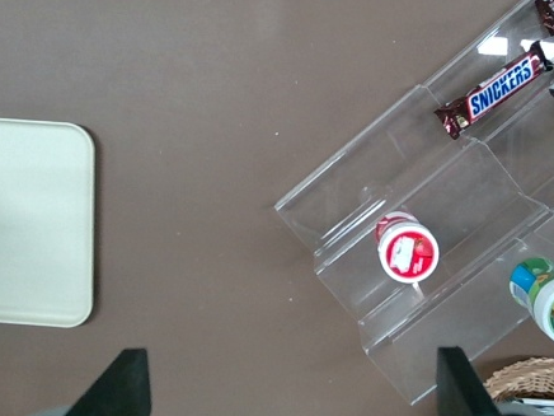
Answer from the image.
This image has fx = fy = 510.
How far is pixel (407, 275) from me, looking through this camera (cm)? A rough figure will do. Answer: 42 cm
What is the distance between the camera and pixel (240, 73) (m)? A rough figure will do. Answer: 0.59 m
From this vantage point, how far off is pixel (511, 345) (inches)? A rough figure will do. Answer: 24 in
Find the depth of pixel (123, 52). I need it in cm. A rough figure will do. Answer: 60 cm
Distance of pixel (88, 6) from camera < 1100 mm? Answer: Yes
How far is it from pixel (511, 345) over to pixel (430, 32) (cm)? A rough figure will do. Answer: 39 cm
